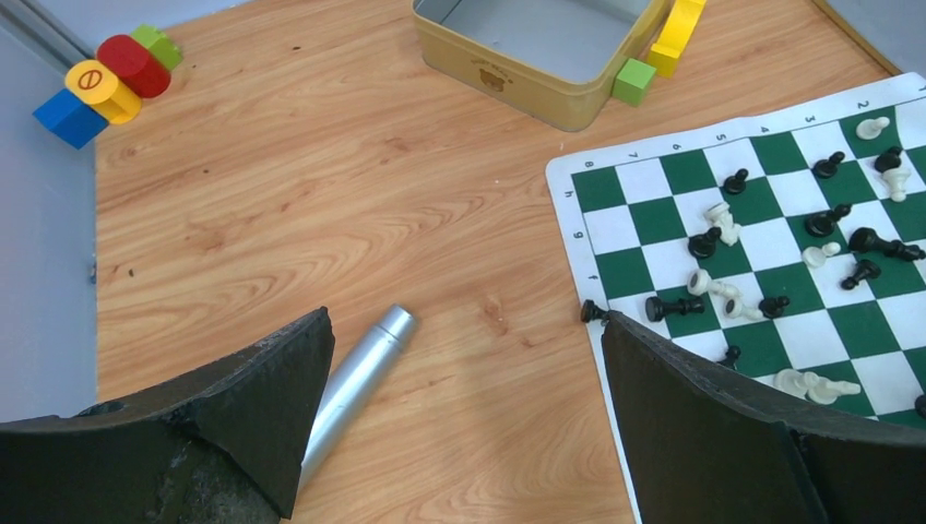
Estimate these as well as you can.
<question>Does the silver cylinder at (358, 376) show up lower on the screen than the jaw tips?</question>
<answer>Yes.</answer>
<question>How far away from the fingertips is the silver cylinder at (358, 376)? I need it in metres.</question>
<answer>Looks like 0.202 m.</answer>
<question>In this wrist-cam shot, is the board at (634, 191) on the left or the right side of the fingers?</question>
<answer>right</answer>
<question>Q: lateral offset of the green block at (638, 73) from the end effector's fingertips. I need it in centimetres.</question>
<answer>Roughly 14.0 cm right.</answer>
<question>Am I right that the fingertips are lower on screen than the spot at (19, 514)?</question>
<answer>No.</answer>
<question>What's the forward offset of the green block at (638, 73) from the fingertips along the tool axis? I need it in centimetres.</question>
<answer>About 29.3 cm, forward only.</answer>
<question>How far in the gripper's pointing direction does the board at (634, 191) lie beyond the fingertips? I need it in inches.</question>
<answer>Estimated 8.2 in.</answer>
